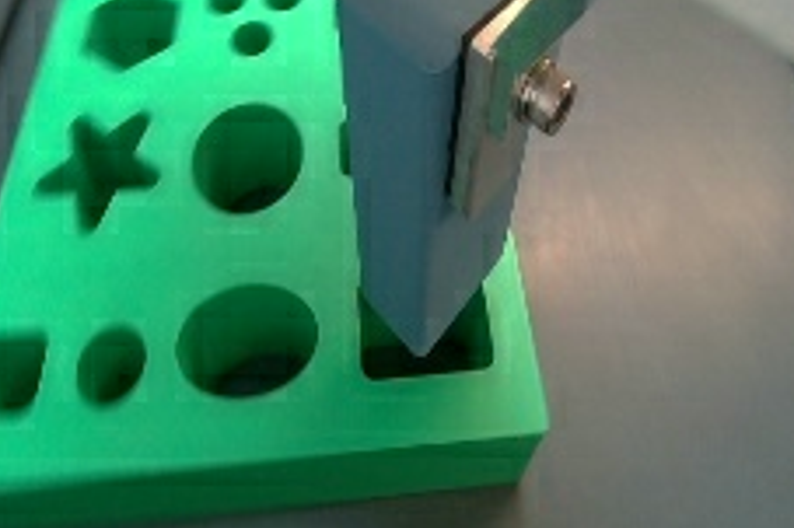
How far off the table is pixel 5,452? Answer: 1.9 inches
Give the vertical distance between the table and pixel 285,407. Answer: 1.9 inches
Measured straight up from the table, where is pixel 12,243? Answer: 1.9 inches
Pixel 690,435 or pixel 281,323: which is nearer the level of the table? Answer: pixel 690,435
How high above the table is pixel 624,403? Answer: 0.0 inches
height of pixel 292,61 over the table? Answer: 1.9 inches
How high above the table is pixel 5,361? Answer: 1.5 inches
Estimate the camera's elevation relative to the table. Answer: 9.6 inches
